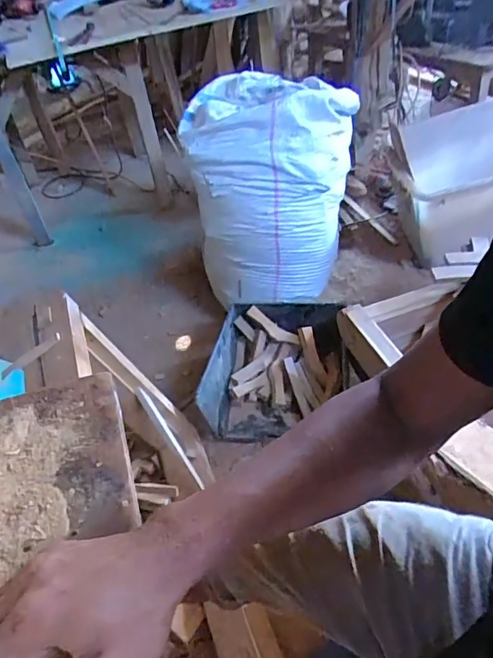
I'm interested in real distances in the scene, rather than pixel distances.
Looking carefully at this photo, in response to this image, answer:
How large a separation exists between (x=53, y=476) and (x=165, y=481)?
34.80 inches

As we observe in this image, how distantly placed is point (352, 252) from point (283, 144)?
2.103ft

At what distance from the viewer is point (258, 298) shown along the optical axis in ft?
5.103

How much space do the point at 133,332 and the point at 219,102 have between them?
2.699 feet

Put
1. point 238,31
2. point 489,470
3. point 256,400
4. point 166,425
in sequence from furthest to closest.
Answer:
point 238,31
point 256,400
point 166,425
point 489,470

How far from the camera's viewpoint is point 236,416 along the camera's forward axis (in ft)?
4.668

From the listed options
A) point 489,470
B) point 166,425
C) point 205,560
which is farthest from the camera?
point 166,425

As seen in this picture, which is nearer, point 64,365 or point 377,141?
point 64,365

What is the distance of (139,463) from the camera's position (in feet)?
4.368

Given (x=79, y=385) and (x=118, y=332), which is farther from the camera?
(x=118, y=332)

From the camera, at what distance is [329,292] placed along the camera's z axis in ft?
5.577

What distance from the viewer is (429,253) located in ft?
5.141

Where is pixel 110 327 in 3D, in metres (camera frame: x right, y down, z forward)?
(-0.491, -0.006, 1.781)

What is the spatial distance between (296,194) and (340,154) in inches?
6.78

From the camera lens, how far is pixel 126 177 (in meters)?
2.221

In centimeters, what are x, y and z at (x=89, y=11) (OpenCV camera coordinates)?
(-56.6, -114.6, 180.5)

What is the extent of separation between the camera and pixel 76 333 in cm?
97.8

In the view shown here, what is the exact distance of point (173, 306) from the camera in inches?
69.05

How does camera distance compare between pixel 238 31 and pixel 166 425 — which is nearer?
pixel 166 425

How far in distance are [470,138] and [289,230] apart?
85.7 cm

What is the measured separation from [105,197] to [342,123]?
124.7 cm

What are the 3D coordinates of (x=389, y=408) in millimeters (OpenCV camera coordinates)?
(120, 67, 417)

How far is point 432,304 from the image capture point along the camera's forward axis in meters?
1.310
